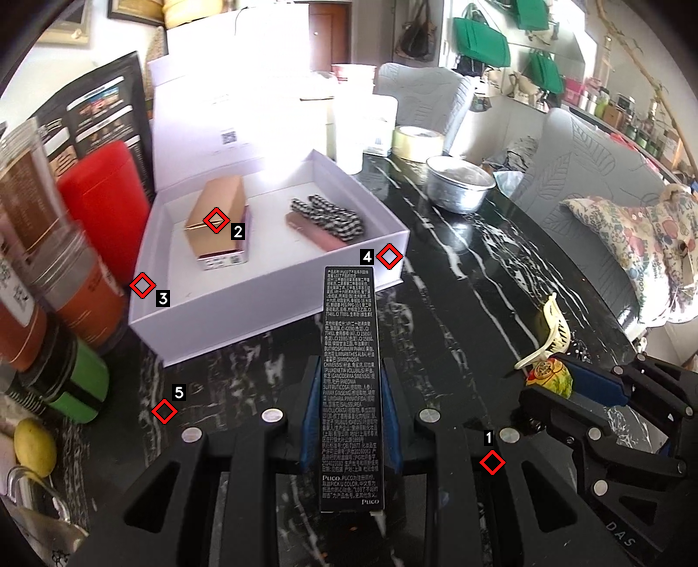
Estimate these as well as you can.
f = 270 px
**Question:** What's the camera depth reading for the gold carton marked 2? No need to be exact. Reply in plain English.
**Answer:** Looks like 21 cm.

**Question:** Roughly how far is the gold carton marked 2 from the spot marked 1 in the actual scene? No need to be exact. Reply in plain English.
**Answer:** Around 25 cm, point to point.

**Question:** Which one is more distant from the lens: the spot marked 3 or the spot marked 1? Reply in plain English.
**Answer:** I'd go with the spot marked 3.

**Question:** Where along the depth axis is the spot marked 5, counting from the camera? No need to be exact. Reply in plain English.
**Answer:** 16 cm.

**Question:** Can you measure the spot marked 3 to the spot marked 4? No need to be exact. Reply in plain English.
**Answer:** Straight line: 21 cm.

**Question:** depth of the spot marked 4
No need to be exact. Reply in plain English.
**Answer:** I'd estimate 21 cm.

